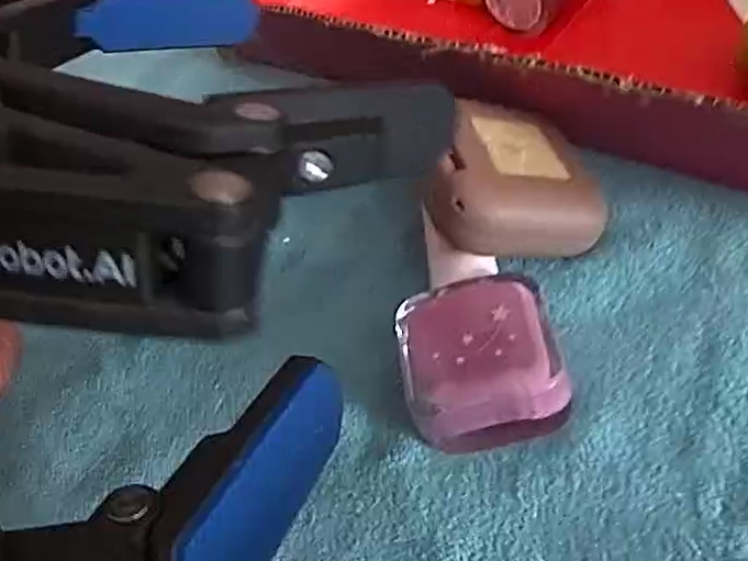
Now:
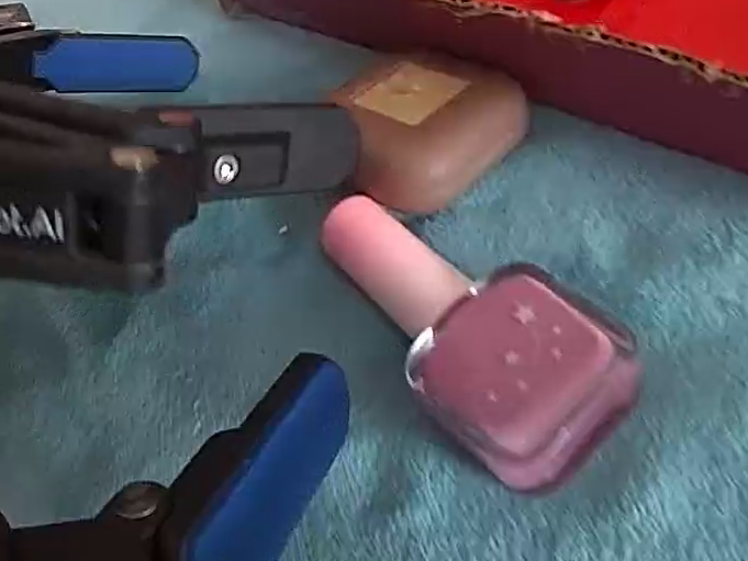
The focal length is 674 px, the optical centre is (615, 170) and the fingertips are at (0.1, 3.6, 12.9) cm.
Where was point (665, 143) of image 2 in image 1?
[602, 150]
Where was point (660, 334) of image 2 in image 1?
[600, 305]
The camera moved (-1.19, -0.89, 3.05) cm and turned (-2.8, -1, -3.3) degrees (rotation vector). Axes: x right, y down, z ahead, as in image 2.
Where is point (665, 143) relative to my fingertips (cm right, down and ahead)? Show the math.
Match in image 1: (602, 150)
Lens distortion: small
Without the rotation = (602, 150) rotated by (2.8, 1, 3.3) degrees = (616, 117)
Parallax in x = 616 - 665 = -49 px
Pixels from centre = 616 - 615 = 1 px
Depth = (focal length * move right - pixels from centre * move ahead) / parallax = (674 * (-1.19) - 1 * 3.05) / (-49) = (-802.06 - 3.05) / (-49) = -805.11 / (-49) = 16.4 cm
Right of the camera = (x - centre x) * depth / focal length = (665 - 615) * 16.4 / 674 = 1.2 cm
Down from the camera = (y - centre y) * depth / focal length = (143 - 170) * 16.4 / 674 = -0.7 cm
From the fingertips = (right, down, depth) - fingertips = (1.2, -0.7, 16.4) - (0.1, 3.6, 12.9) = (1.1, -4.3, 3.5) cm
Between the fingers? no
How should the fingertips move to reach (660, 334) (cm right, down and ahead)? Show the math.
Match in image 1: (600, 305)
Lens distortion: small
Without the rotation = (600, 305) rotated by (2.8, 1, 3.3) degrees = (605, 270)
Parallax in y = 270 - 334 = -64 px
Pixels from centre = 270 - 170 = 100 px
Depth = (focal length * move down - pixels from centre * move ahead) / parallax = (674 * (-0.89) - 100 * 3.05) / (-64) = (-599.86 - 305) / (-64) = -904.86 / (-64) = 14.1 cm
Right of the camera = (x - centre x) * depth / focal length = (660 - 615) * 14.1 / 674 = 0.9 cm
Down from the camera = (y - centre y) * depth / focal length = (334 - 170) * 14.1 / 674 = 3.4 cm
From the fingertips = (right, down, depth) - fingertips = (0.9, 3.4, 14.1) - (0.1, 3.6, 12.9) = (0.8, -0.2, 1.2) cm
Between the fingers? maybe
